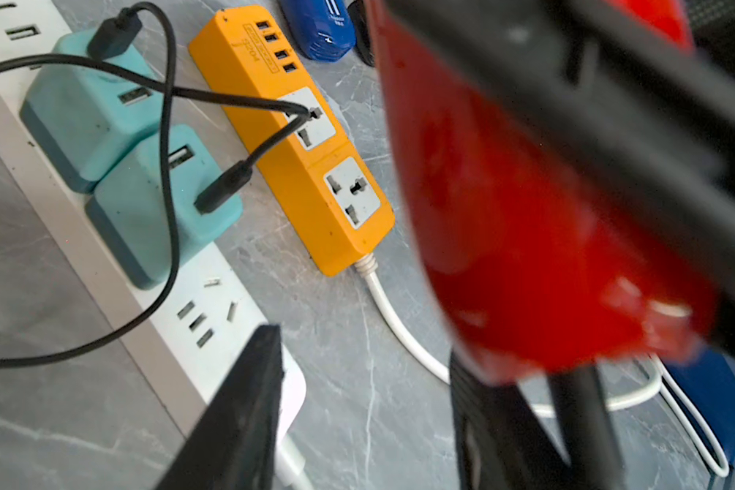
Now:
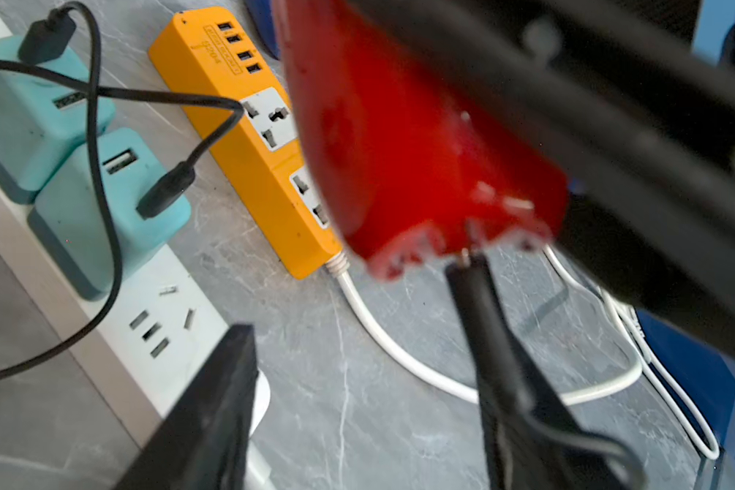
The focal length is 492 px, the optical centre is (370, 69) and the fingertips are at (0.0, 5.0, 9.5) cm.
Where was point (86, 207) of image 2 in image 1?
[149, 200]
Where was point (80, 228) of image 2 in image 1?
[140, 219]
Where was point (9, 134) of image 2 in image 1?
[75, 126]
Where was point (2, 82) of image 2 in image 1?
[72, 76]
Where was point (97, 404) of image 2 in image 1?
[143, 389]
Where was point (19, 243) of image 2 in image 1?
[74, 231]
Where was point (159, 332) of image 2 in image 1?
[204, 323]
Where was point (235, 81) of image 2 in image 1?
[273, 80]
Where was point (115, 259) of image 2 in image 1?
[173, 251]
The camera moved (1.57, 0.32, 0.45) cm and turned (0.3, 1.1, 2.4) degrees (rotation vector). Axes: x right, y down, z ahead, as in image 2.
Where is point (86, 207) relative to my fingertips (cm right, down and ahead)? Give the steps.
In image 1: (149, 200)
Lens distortion: small
Corrected for the turn = (149, 200) rotated by (-0.3, -1.1, -2.4) degrees = (143, 213)
Disparity in x = 143 - 86 = 57 px
Pixels from centre = 143 - 370 = -227 px
Depth = (focal length × move right - pixels from centre × move ahead) / disparity = (492 × 1.57 - (-227) × 0.45) / 57 = (772.44 - (-102.15)) / 57 = 874.59 / 57 = 15.3 cm
Right of the camera ≈ -8.8 cm
Down from the camera ≈ 4.0 cm
From the fingertips = (right, down, depth) - fingertips = (-8.8, 4.0, 15.3) - (0.0, 5.0, 9.5) = (-8.8, -1.0, 5.8) cm
Between the fingers? no
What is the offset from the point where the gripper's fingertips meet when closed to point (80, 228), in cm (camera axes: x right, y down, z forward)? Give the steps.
In image 1: (140, 219)
Lens distortion: small
Corrected for the turn = (140, 219) rotated by (-0.3, -1.1, -2.4) degrees = (135, 233)
Disparity in x = 135 - 80 = 55 px
Pixels from centre = 135 - 370 = -235 px
Depth = (focal length × move right - pixels from centre × move ahead) / disparity = (492 × 1.57 - (-235) × 0.45) / 55 = (772.44 - (-105.75)) / 55 = 878.19 / 55 = 16.0 cm
Right of the camera ≈ -9.4 cm
Down from the camera ≈ 4.8 cm
From the fingertips = (right, down, depth) - fingertips = (-9.4, 4.8, 16.0) - (0.0, 5.0, 9.5) = (-9.4, -0.2, 6.5) cm
Between the fingers? no
